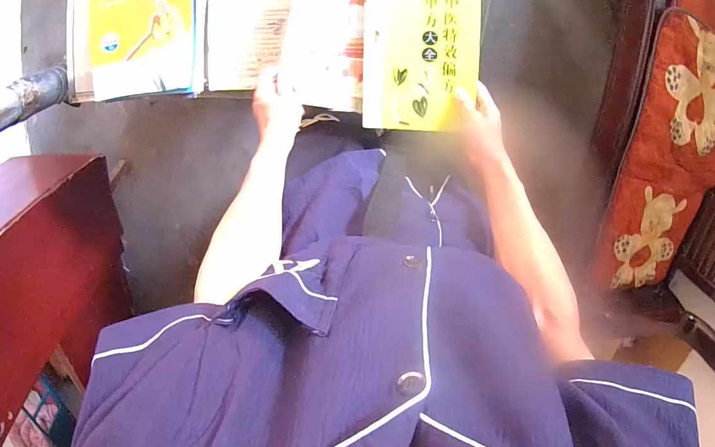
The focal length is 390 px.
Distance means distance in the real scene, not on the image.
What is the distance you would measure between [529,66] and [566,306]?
1.031 m

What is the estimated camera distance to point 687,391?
210mm

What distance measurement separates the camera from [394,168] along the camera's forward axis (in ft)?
1.745

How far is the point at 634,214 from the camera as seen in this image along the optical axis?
1005 mm

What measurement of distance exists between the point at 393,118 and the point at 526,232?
10.65 inches

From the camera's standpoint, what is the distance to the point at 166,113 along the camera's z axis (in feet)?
4.138

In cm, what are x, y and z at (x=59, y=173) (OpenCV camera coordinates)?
(-107.3, -21.6, 109.3)

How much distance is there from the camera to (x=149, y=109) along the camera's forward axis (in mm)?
1234

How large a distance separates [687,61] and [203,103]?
157.0cm

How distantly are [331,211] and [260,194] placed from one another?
0.294 feet

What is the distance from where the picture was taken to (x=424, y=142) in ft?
2.313

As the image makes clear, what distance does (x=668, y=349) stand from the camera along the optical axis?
1.090 meters

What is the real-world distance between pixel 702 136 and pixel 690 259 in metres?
0.456

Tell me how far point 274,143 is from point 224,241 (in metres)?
0.166

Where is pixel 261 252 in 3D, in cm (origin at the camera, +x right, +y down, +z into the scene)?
(-10.6, 3.1, 42.1)

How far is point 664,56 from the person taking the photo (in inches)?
29.23

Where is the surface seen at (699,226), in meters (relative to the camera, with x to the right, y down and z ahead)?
(1.204, -0.033, 0.978)

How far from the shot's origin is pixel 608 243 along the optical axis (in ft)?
3.497
